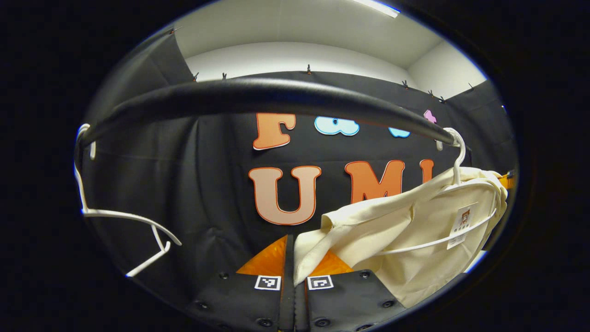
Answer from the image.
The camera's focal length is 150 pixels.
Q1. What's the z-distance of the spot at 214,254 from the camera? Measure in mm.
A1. 529 millimeters

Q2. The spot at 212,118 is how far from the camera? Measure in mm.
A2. 682 millimeters

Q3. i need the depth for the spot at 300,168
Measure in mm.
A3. 643 millimeters

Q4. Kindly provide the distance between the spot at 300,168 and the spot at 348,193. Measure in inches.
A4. 9.8 inches

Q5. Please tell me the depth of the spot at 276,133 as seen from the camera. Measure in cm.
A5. 67.5 centimeters

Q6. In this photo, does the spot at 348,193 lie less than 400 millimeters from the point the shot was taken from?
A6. no

